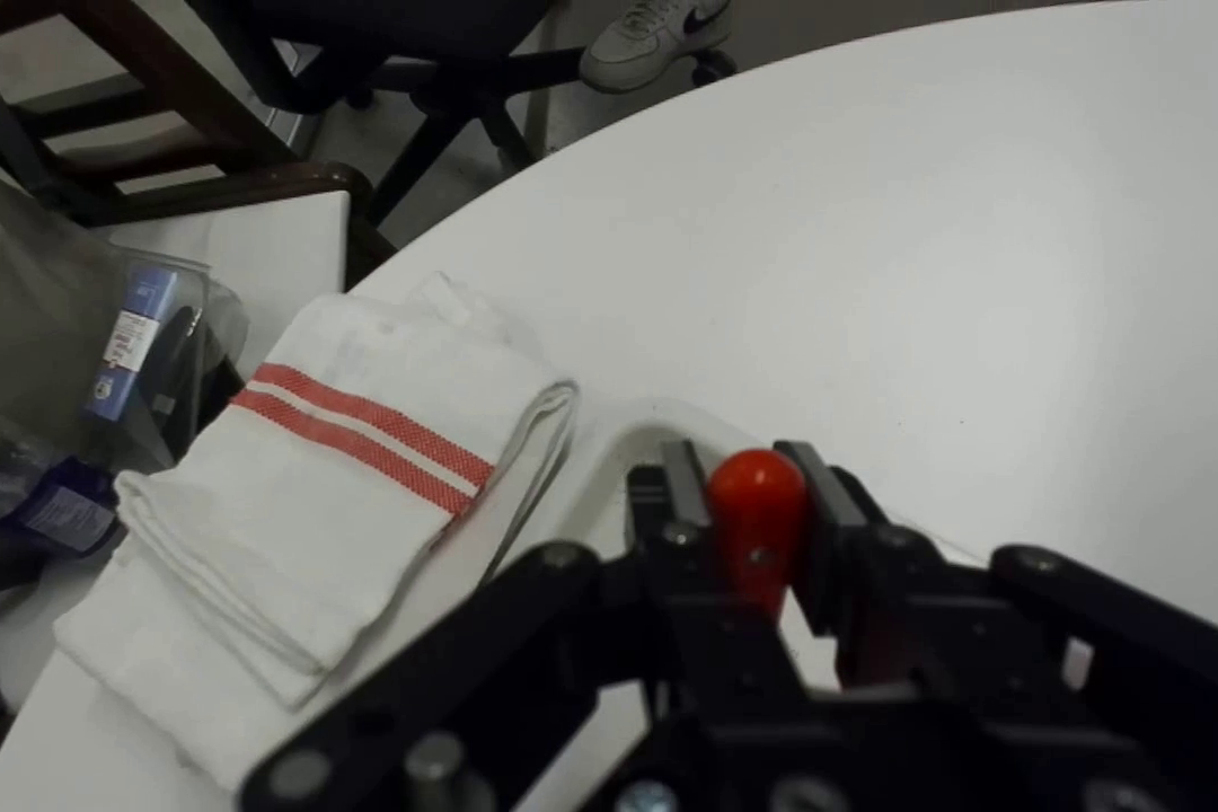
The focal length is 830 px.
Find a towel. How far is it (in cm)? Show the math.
Pixel: (387, 438)
Edges: (116, 693), (507, 340)
Span in pixels = sqrt((507 - 116)**2 + (693 - 340)**2) = 527 px
True span ~ 19.9 cm
Depth = focal length * true span / span in pixels = 830 * 19.9 / 527 = 31.3 cm
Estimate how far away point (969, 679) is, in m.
0.09
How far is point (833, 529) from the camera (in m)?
0.14
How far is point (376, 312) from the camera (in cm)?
36.3
